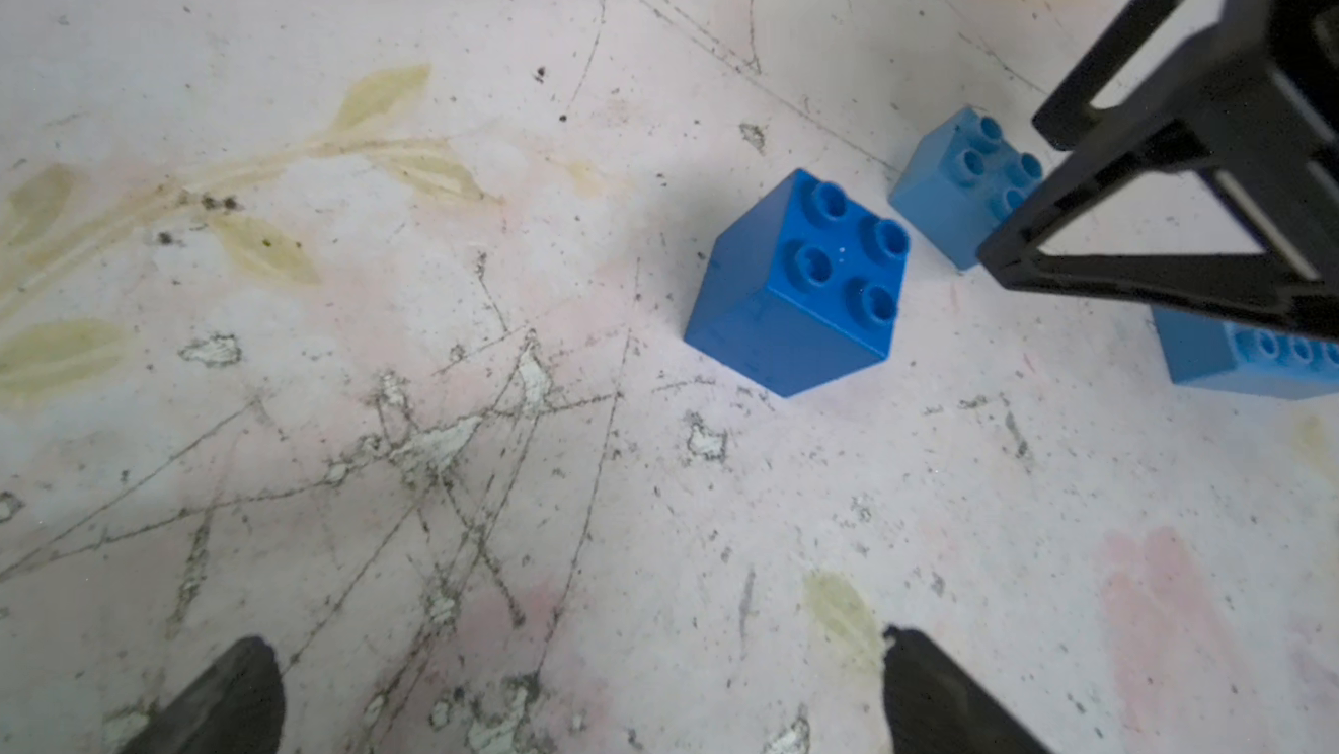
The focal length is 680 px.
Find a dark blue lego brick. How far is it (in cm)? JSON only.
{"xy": [793, 315], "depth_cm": 14.5}
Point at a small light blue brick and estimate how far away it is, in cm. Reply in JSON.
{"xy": [1233, 358], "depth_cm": 21.2}
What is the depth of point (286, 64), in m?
0.165
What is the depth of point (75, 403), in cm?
12.9
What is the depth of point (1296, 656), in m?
0.205
